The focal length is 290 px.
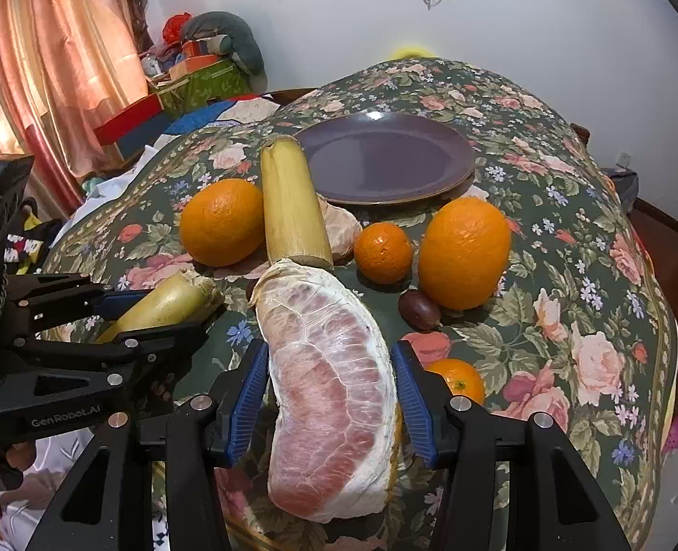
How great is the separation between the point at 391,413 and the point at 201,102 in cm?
169.4

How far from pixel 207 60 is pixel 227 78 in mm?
173

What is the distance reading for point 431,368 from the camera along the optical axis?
11.7cm

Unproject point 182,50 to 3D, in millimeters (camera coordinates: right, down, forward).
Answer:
(-910, -1343, 1148)

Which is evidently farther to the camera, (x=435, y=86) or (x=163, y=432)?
(x=435, y=86)

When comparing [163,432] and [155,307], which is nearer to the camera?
[163,432]

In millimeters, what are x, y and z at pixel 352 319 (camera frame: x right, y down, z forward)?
(5, 18, 118)

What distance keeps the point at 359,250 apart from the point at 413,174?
0.404ft

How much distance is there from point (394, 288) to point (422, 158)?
161mm

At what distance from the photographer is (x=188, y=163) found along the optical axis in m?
0.294

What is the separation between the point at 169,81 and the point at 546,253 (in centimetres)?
181.9

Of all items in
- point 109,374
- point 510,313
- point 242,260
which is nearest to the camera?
point 109,374

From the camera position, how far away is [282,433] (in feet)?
0.307

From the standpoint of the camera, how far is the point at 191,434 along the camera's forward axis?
0.060 metres

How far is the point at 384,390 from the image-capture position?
10.2cm

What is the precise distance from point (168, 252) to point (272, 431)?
6.65 inches

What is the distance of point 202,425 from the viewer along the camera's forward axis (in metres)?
0.066

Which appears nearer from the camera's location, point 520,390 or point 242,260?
point 520,390

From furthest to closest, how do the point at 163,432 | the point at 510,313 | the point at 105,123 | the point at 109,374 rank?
the point at 105,123 → the point at 510,313 → the point at 109,374 → the point at 163,432

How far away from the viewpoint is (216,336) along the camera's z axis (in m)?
0.156

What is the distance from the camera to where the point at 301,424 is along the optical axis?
0.309 feet

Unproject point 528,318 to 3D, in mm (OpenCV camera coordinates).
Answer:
(118, 26, 153)

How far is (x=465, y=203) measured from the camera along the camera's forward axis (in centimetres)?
14.2
